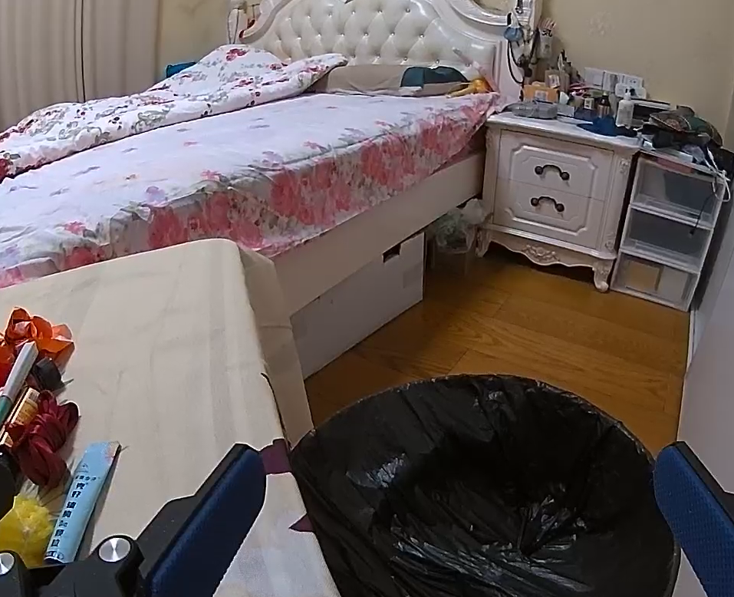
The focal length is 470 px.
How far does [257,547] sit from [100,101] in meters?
2.214

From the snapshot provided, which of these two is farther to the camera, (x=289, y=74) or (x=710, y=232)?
(x=289, y=74)

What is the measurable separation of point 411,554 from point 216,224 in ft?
2.139

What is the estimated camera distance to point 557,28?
5.248 feet

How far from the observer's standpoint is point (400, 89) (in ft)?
5.357

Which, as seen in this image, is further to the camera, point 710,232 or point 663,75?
point 663,75

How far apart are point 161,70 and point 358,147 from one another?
2536mm

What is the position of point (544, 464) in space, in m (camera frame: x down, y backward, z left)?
(0.140, -0.358, -0.144)

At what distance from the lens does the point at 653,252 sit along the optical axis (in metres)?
1.408

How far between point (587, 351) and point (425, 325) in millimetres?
491

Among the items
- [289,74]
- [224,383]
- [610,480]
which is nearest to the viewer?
[224,383]

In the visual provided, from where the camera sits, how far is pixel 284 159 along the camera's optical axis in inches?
35.98

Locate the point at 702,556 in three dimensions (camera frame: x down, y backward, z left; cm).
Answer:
(5.1, -6.4, -6.3)

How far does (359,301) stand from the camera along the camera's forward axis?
1.283 meters

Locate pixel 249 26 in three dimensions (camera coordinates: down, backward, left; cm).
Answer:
(-162.9, -248.3, 78.7)

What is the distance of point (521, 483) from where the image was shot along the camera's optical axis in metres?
0.367

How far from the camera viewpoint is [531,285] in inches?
62.50

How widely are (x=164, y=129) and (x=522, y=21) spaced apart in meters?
1.385

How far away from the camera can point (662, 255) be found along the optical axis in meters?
1.394

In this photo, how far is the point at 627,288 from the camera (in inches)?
59.70

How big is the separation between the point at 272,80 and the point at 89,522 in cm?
184.2

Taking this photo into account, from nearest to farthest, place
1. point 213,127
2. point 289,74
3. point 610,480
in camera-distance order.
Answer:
point 610,480 < point 213,127 < point 289,74
